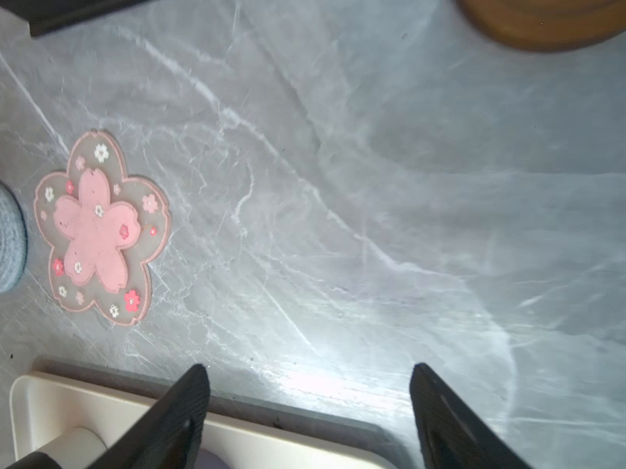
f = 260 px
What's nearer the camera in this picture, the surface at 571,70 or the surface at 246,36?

The surface at 571,70 is nearer the lens.

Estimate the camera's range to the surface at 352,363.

About 175 millimetres.

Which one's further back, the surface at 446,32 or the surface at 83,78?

Probably the surface at 83,78.

